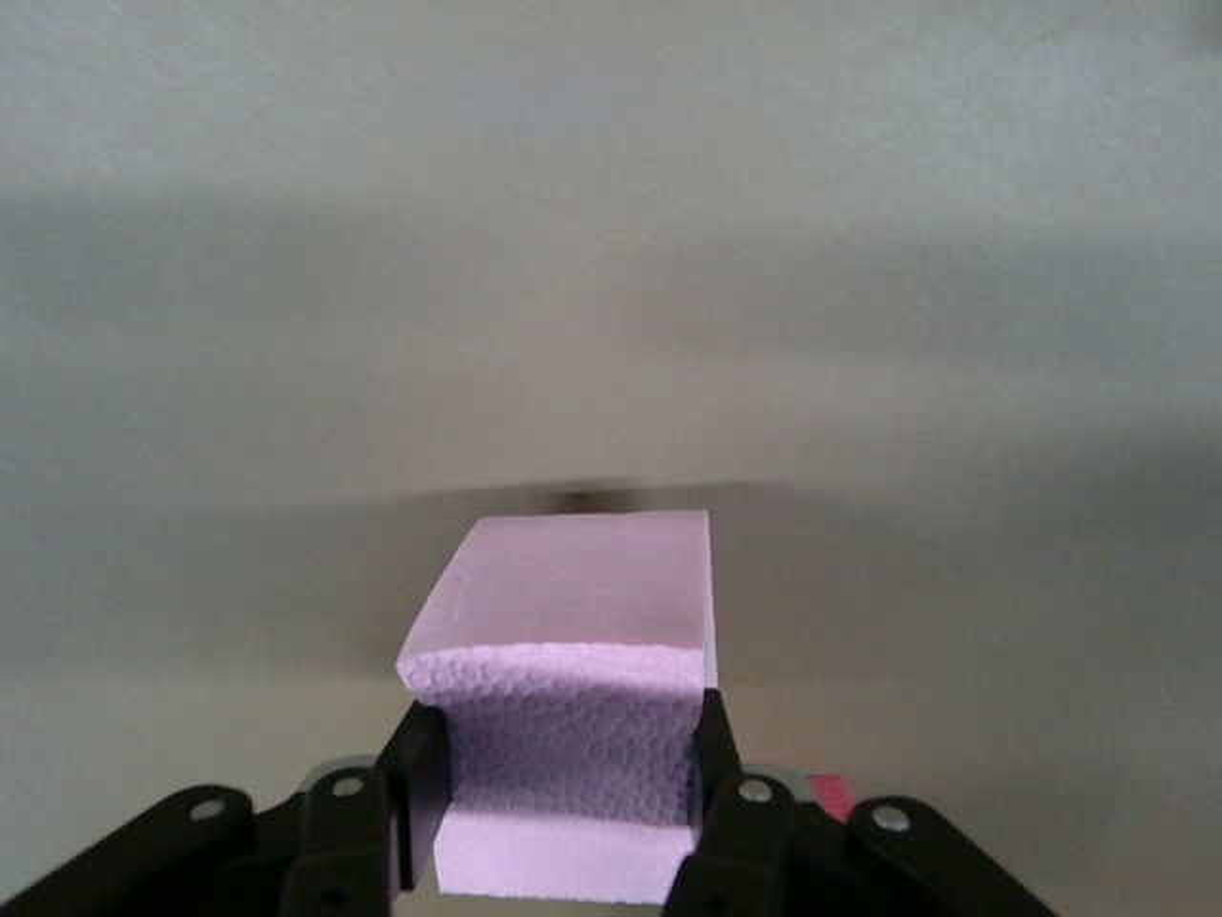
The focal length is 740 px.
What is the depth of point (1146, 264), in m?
0.201
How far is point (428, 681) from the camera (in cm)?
13.5
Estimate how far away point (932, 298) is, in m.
0.203
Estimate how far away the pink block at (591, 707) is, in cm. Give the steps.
True span ≈ 4.8 cm
Edges: (442, 707), (699, 707)
Span in the image = 699 − 442 = 257 px
Depth = focal length × true span ÷ span in the image = 740 × 4.8 ÷ 257 = 13.8 cm
